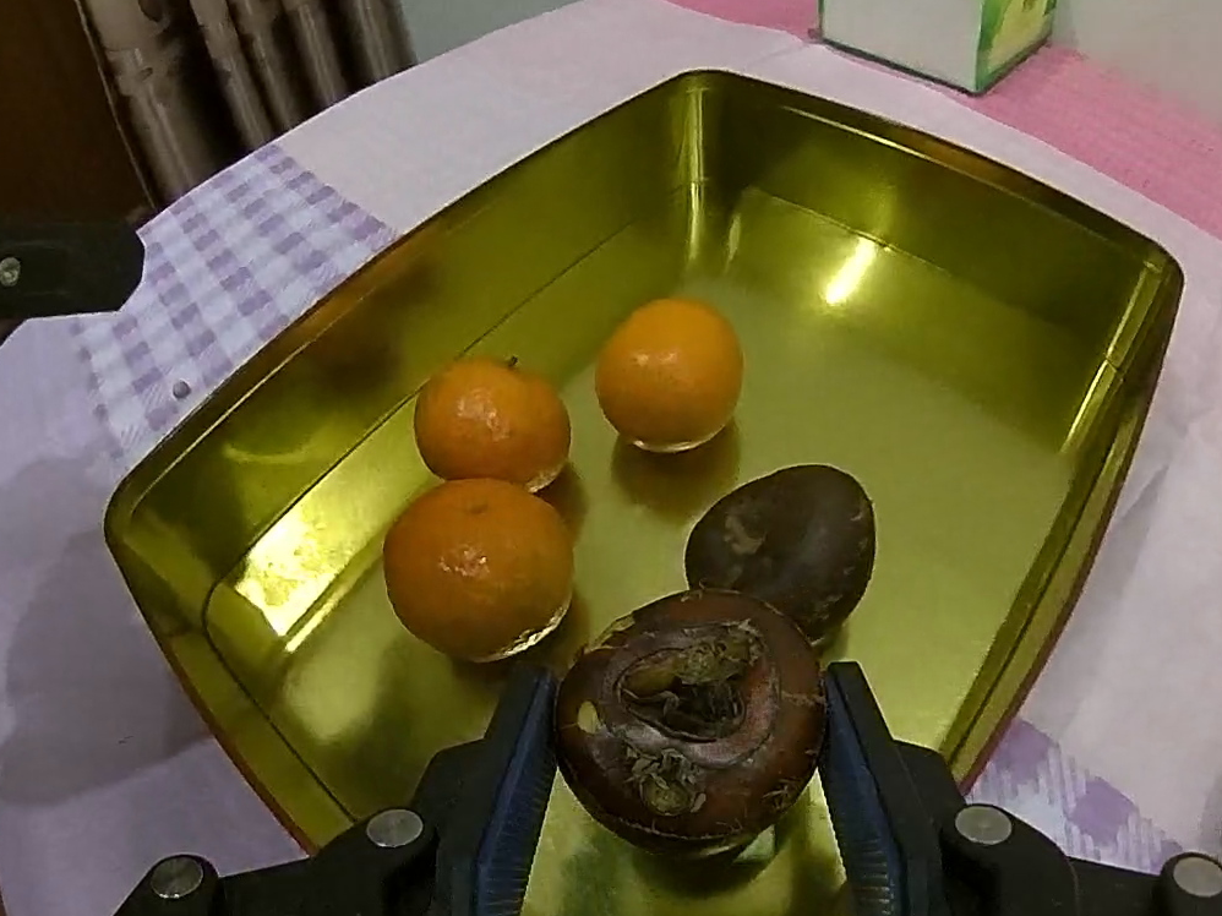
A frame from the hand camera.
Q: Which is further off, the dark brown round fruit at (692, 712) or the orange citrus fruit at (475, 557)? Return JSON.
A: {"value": "orange citrus fruit"}
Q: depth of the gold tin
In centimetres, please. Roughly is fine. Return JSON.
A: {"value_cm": 22}
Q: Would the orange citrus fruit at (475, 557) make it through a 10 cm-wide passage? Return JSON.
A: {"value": true}
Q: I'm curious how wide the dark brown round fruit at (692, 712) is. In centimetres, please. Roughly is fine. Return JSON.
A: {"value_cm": 4}
